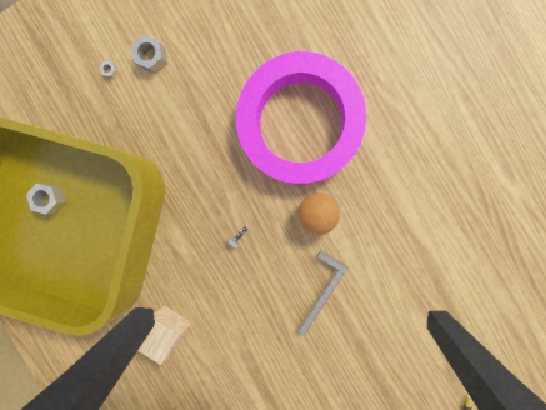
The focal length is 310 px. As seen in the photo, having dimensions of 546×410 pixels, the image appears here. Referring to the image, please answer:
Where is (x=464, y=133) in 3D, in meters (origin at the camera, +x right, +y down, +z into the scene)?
(0.174, -0.065, 0.273)

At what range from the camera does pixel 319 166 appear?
0.265 metres

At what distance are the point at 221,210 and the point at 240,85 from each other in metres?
0.118

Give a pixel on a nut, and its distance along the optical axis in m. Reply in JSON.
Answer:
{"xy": [144, 49], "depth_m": 0.297}

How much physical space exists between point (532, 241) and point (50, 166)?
1.503 ft

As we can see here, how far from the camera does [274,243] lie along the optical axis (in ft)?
0.968

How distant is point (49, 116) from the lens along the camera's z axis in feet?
1.034

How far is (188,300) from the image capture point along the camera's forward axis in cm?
30.6

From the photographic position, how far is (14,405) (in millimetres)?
530

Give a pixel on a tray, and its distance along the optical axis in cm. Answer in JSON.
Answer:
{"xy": [46, 249], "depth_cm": 31.6}

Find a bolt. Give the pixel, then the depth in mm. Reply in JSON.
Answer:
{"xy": [236, 238], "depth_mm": 291}

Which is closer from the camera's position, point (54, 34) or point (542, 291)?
point (542, 291)

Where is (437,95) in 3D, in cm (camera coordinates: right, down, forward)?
(15.0, -9.9, 27.5)

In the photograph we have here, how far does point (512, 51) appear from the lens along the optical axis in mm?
267

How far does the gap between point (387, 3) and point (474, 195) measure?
0.627ft

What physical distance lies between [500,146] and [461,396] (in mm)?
236

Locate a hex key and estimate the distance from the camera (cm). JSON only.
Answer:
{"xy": [325, 291], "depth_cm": 28.3}

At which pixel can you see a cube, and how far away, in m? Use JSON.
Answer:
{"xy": [164, 335], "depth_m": 0.277}

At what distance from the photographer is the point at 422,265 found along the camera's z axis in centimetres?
28.1

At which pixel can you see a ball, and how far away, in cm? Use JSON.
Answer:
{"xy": [319, 214], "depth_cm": 25.3}

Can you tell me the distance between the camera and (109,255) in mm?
310
